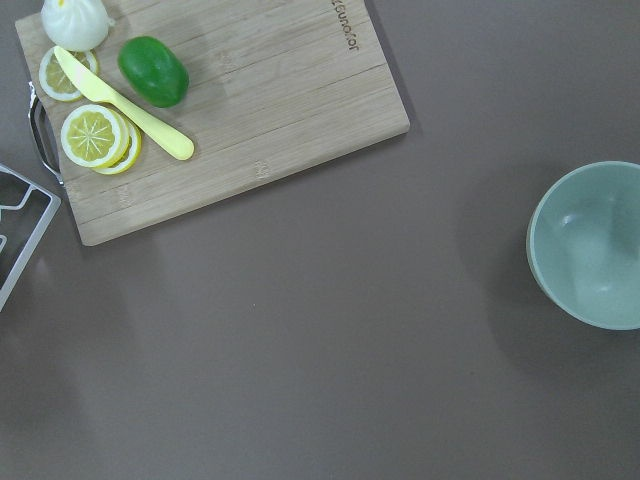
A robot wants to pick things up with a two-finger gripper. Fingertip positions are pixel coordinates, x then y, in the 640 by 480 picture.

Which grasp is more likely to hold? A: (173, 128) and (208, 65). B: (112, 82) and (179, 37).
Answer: B

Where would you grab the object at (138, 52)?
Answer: [[130, 104], [185, 49]]

